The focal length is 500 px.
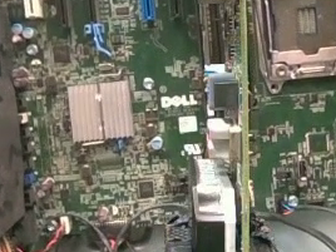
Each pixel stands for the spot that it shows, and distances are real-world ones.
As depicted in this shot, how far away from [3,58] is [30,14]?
36 millimetres

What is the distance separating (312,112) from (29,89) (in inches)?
8.31

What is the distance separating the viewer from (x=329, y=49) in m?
0.355

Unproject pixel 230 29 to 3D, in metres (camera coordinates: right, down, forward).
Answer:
(0.045, -0.070, 0.354)

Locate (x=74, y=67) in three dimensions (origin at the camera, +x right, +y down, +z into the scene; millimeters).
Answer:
(-68, -44, 364)

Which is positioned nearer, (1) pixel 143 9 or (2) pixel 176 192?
(1) pixel 143 9

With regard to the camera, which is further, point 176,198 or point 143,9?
point 176,198

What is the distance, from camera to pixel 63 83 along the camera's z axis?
366 mm

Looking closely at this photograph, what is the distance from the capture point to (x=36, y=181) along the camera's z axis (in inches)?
14.81

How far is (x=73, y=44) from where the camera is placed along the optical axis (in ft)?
1.188

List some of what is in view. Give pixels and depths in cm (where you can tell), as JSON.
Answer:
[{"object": "gpu", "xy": [218, 233]}, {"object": "green board", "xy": [107, 33], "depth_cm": 36.0}]

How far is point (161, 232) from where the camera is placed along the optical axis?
1.261 ft

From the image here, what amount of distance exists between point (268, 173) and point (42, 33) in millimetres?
198

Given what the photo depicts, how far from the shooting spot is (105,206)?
0.378 metres

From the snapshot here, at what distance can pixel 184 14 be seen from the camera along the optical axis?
357 mm

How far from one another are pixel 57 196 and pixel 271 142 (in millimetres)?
166

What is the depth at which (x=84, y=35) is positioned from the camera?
360 mm
